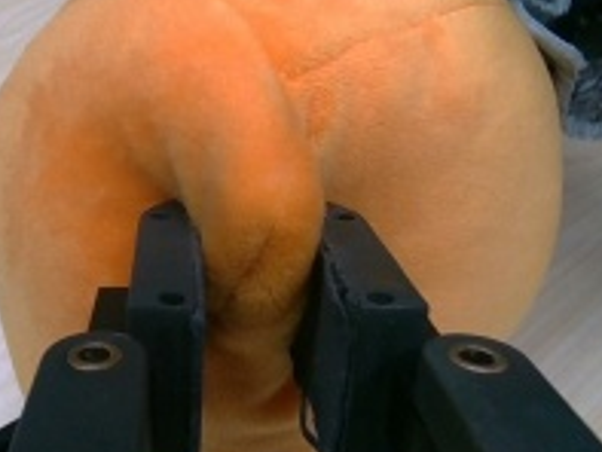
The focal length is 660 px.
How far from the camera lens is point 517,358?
76 mm

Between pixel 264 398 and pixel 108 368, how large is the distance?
3.8cm

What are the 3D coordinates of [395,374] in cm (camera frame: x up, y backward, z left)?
(-1.7, -7.9, -1.0)

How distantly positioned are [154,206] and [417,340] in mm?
43

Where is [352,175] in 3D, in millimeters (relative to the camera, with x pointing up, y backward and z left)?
(8, -101, -7)

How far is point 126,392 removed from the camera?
0.063 m

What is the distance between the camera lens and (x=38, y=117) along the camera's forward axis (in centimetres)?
10.2

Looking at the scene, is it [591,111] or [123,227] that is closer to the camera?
[123,227]

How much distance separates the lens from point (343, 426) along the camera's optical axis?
3.18 inches

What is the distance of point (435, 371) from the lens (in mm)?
72

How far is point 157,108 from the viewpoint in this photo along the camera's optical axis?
91 millimetres

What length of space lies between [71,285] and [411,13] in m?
0.068

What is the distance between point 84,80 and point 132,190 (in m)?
0.018

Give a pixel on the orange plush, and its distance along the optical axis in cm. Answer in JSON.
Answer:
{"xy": [261, 224], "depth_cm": 8.8}

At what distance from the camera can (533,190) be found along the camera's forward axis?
11.5 cm

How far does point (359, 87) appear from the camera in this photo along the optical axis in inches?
3.83

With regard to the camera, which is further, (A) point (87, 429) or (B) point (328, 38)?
(B) point (328, 38)

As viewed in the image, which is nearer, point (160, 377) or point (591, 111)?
point (160, 377)
